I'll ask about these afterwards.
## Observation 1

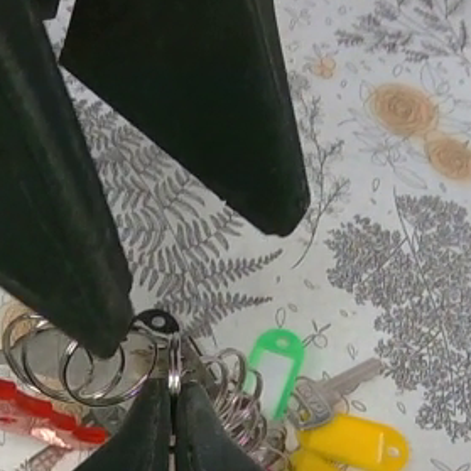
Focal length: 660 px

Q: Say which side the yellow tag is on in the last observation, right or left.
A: Right.
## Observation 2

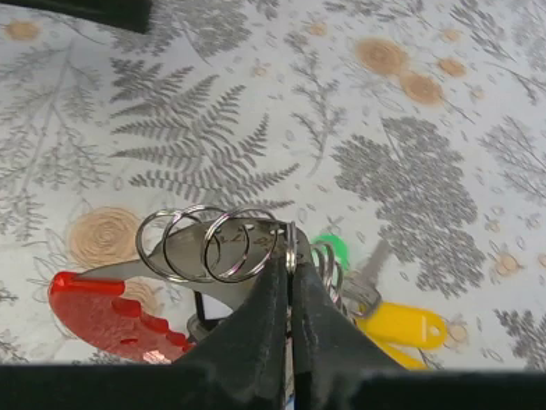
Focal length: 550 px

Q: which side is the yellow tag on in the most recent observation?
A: Right.
